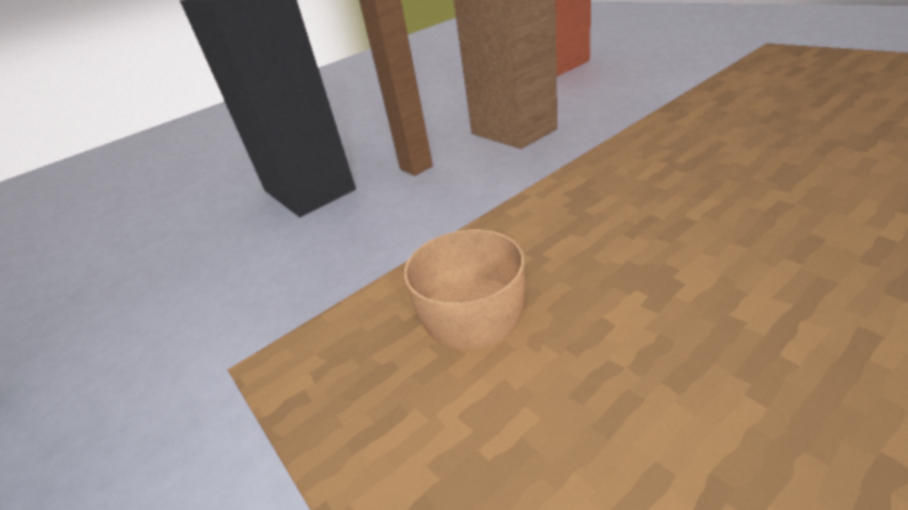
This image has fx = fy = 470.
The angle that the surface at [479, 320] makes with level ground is 87°.
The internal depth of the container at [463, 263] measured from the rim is 7 centimeters.
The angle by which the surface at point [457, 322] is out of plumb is 2°.
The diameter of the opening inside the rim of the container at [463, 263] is 13 centimeters.
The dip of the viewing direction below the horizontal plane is 36°.
